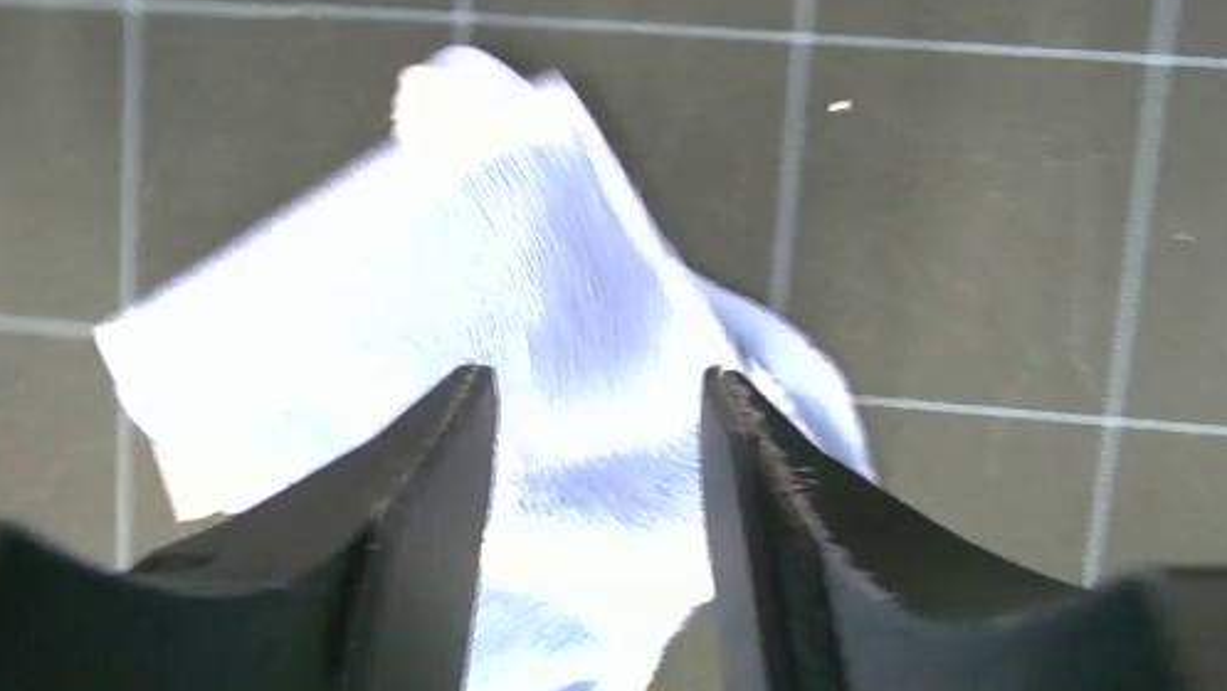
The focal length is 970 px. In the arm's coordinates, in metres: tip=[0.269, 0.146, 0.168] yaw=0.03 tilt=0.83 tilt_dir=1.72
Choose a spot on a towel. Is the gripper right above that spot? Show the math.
Towel: pixel (490, 238)
Where the gripper would land: (651, 318)
Gap right in the image ≈ -0.046 m
Gap up in the image ≈ 0.020 m
Image right, in the arm's axes = (cos(yaw), sin(yaw)) = (cos(0.03), sin(0.03)) = (1.000, 0.030)
Image up, in the arm's axes = (-sin(yaw), cos(yaw)) = (-0.030, 1.000)
Move = gap right * image right + gap up * image up = -0.046 * (1.000, 0.030) + 0.020 * (-0.030, 1.000) = (-0.047, 0.019) m
Target = tip + move = (0.269, 0.146) + (-0.047, 0.019) = (0.222, 0.165) m
Distance to move = sqrt((-0.047)^2 + 0.019^2) = 0.051 m
Lined up (within 0.02 m)? 0.051 >= 0.02, so no
